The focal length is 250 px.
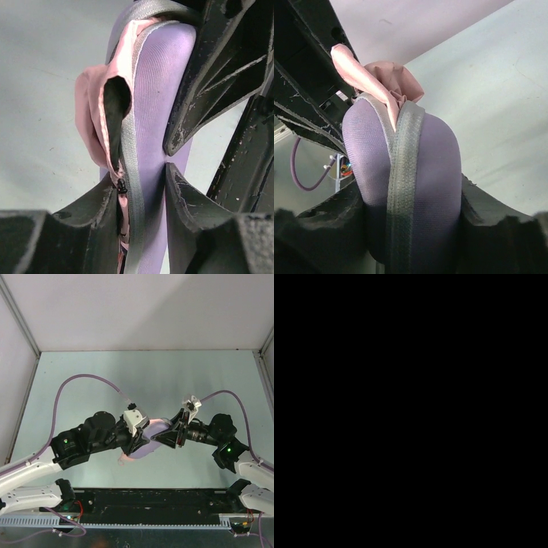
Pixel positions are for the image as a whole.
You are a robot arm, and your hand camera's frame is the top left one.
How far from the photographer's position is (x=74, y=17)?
1.508 ft

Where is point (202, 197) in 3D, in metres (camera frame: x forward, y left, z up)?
(0.090, -0.024, -0.022)

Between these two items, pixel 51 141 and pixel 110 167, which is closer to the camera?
pixel 110 167

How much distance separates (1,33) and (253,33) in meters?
0.458

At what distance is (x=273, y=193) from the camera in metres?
0.370

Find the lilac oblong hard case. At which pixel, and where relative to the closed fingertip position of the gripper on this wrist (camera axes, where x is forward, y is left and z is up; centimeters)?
[156, 85], offset (-3.4, -0.3, 4.3)

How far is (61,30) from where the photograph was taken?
45.1 centimetres

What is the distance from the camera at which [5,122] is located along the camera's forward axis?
39.9 centimetres

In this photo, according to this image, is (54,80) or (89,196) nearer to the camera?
(89,196)

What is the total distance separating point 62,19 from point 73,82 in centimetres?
13.4

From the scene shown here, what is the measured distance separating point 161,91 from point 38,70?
14.50 inches

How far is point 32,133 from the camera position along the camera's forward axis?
39.5 cm

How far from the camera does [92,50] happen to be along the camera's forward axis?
1.444ft

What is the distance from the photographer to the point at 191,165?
386 mm

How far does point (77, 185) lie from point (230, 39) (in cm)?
30.6

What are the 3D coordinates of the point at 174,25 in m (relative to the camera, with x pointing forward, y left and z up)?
(0.117, -0.018, 0.053)

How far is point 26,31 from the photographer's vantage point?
44.9 cm

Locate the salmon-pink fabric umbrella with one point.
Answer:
(88, 109)

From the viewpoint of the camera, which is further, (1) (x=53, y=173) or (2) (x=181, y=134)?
(1) (x=53, y=173)
